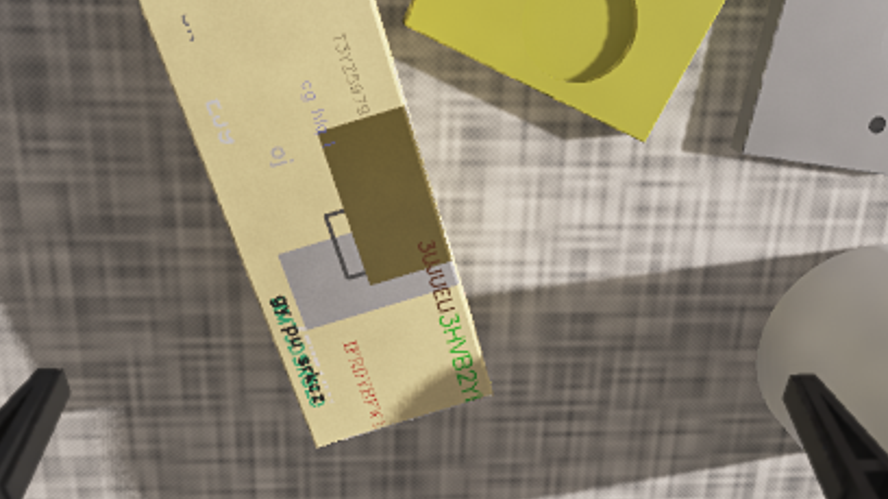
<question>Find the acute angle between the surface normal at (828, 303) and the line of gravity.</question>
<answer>approx. 90 deg</answer>
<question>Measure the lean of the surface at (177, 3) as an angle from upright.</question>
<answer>approx. 90 deg</answer>
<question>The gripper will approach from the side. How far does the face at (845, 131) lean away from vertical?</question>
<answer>approx. 90 deg</answer>
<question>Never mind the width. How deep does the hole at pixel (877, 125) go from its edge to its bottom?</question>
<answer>approx. 0.4 cm</answer>
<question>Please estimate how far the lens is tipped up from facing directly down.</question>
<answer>approx. 21 deg</answer>
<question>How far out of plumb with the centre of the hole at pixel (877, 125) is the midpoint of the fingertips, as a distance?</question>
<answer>approx. 14.7 cm</answer>
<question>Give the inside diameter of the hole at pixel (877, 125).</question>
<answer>approx. 0.5 cm</answer>
